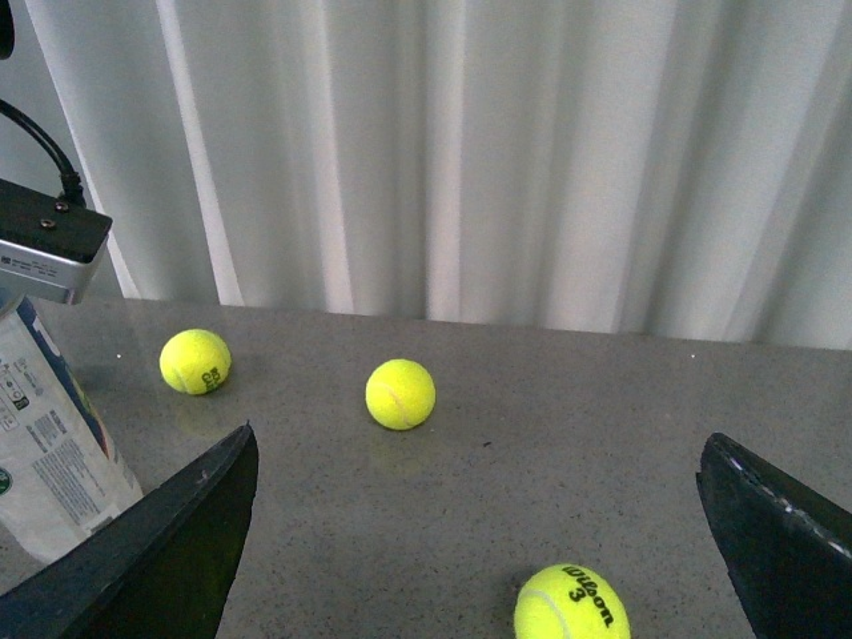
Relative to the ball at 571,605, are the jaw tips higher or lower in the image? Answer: Higher.
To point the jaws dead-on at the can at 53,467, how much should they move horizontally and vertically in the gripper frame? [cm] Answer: Left by 23 centimeters; down by 16 centimeters.
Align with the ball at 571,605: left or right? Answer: Right.
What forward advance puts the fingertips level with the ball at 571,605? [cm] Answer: 11 centimeters.
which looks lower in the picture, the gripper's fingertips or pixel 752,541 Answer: Pixel 752,541.
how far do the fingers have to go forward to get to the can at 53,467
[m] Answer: 0.15 meters.
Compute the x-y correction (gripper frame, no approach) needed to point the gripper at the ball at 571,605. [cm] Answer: Right by 8 centimeters; down by 23 centimeters.
